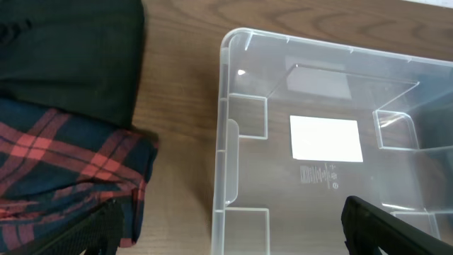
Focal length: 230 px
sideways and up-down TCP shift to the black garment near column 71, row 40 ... 205 mm to the left and 44 mm up
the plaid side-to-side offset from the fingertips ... 170 mm to the left
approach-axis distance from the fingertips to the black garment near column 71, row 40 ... 247 mm
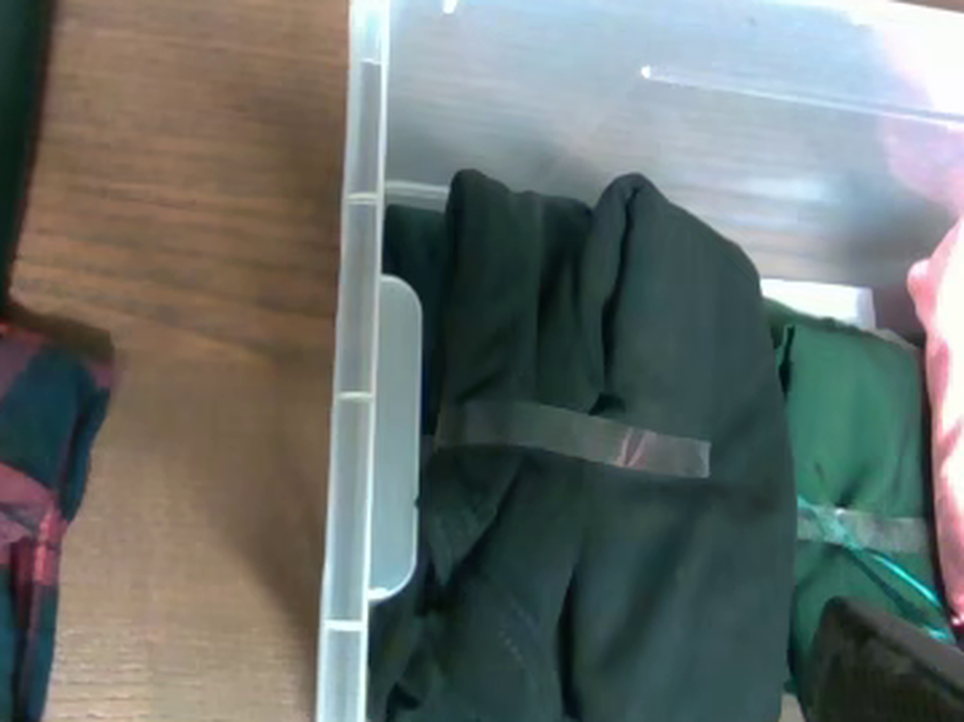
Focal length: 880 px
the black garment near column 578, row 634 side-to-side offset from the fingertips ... 55 mm to the right
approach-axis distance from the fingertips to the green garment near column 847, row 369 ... 200 mm
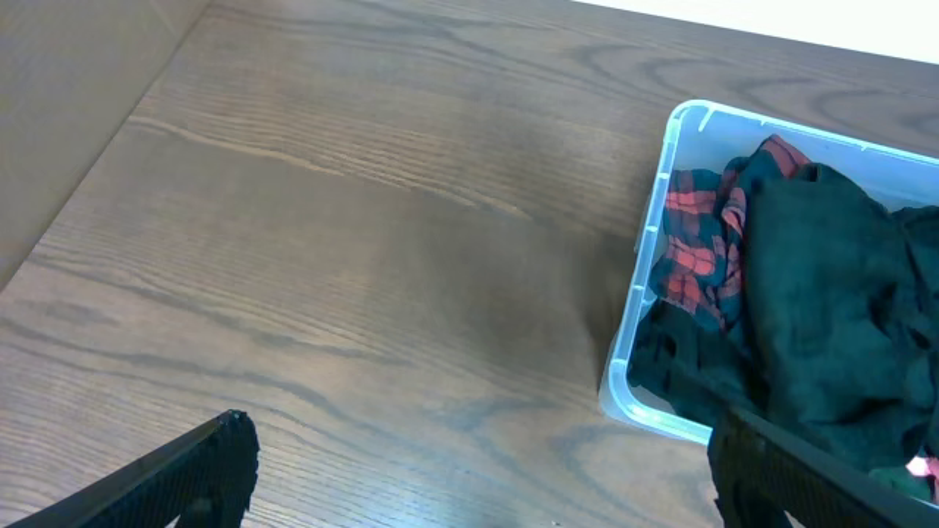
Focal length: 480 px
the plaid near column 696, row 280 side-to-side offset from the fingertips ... 178 mm to the right
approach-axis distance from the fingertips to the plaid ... 263 mm
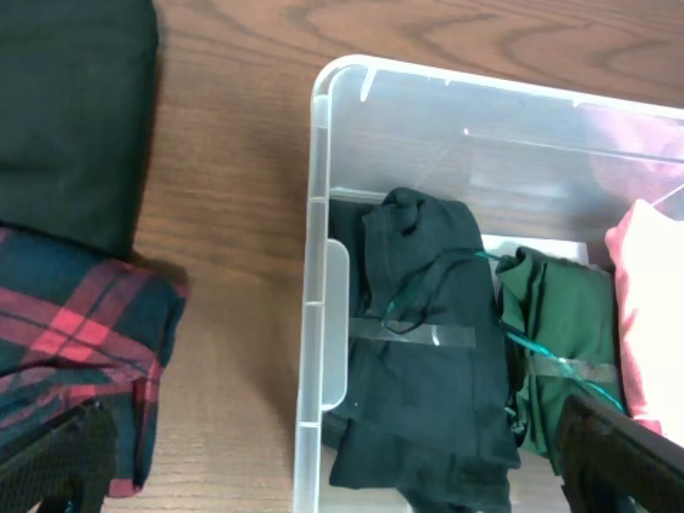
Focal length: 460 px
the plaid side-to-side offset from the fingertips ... 170 mm to the left
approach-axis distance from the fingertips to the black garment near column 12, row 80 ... 246 mm
